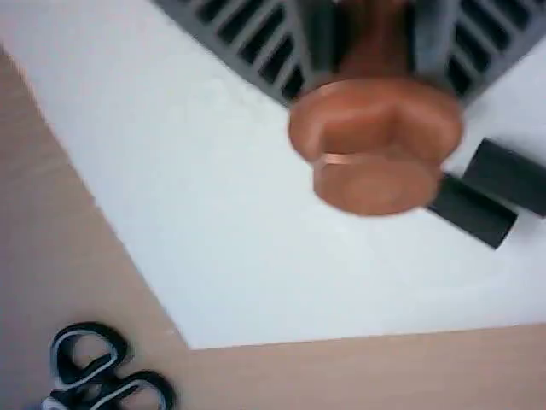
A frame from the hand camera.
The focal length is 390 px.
depth at the surface at x=20, y=296: 23.4 cm
3D distance between the surface at x=129, y=366 and the surface at x=20, y=296: 7.8 cm
straight-line distance the surface at x=44, y=348 to the surface at x=95, y=387: 3.9 cm
the surface at x=129, y=366 z-depth: 24.3 cm
camera depth of the surface at x=95, y=387: 23.3 cm
the surface at x=118, y=318 depth estimate: 23.8 cm
the surface at x=44, y=348 depth: 23.5 cm
